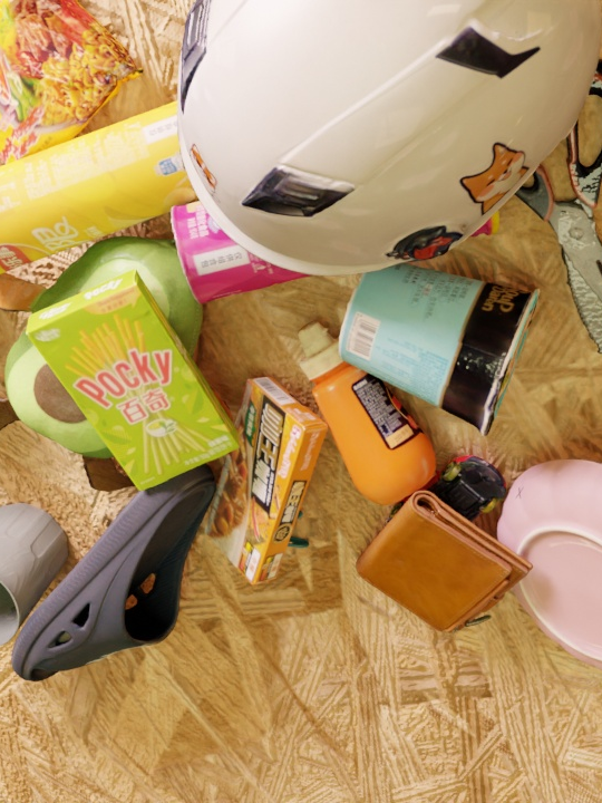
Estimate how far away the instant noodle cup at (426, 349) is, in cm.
72.6
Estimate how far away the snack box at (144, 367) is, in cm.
72.9
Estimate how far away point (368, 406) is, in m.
0.746
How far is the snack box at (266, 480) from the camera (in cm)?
81.2
